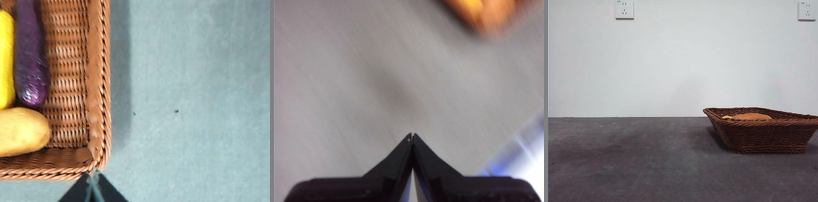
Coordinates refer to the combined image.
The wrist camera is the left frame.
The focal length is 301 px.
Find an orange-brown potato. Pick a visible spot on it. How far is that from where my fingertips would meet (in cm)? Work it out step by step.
Where the fingertips would meet: pixel (95, 178), depth ~ 13.4 cm
Orange-brown potato: pixel (12, 131), depth ~ 33.4 cm
Forward = object depth - fingertip depth = 33.4 - 13.4 = 20.0 cm
Right of the fingertips ~ -9.2 cm
Down from the fingertips ~ -1.3 cm
Distance = sqrt(forward**2 + right**2 + down**2) = sqrt(20.0**2 + (-9.2)**2 + (-1.3)**2) = 22.1 cm
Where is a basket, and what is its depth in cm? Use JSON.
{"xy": [97, 62], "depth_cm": 34.1}
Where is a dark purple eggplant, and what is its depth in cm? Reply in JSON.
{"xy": [32, 45], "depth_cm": 36.8}
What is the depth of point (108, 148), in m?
0.327
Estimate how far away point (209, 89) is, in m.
0.375
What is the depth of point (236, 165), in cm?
36.4
